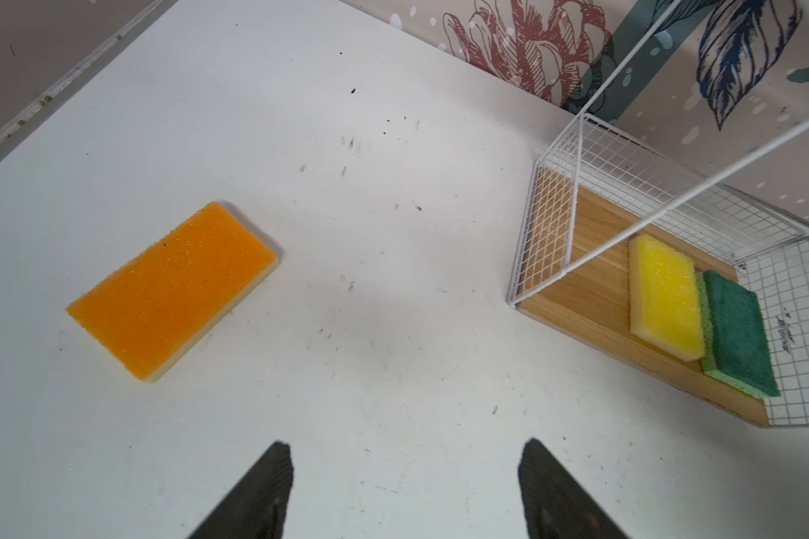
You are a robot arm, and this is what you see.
Q: In this frame rotated by 180 degrees, is the dark green sponge @ (735, 360) to the right or left of the orange sponge @ (163, 299)? Return JSON.
A: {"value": "left"}
Q: Which one, the dark green sponge @ (735, 360) or the orange sponge @ (163, 299), is not the rightmost of the two? Return JSON.
A: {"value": "the orange sponge"}
Q: In a selfie-style mirrored version of this photo, is the pale brown board @ (582, 305) on the left side? Return JSON.
A: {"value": "yes"}
Q: If depth is the z coordinate along the optical axis, pointing away from the lens, is the depth of the orange sponge @ (163, 299) lower than that of the yellow sponge @ (664, 289)? Return JSON.
A: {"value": "yes"}
